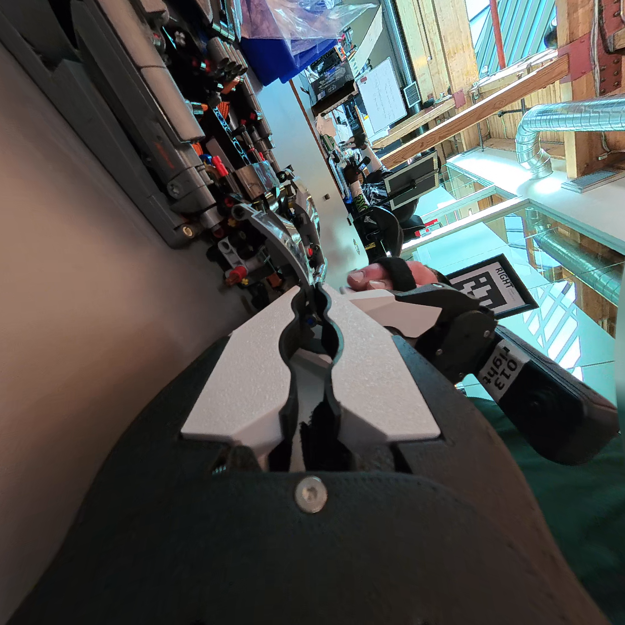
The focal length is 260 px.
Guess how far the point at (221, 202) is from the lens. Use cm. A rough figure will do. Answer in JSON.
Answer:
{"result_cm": 13}
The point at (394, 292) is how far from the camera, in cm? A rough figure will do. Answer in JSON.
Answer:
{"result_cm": 17}
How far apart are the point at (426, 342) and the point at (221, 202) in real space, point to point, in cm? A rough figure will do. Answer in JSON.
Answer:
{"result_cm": 17}
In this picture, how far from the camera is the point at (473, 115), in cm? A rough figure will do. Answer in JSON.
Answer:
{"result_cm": 311}
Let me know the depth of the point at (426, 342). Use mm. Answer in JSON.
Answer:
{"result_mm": 201}
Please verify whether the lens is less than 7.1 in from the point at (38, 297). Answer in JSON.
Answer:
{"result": true}
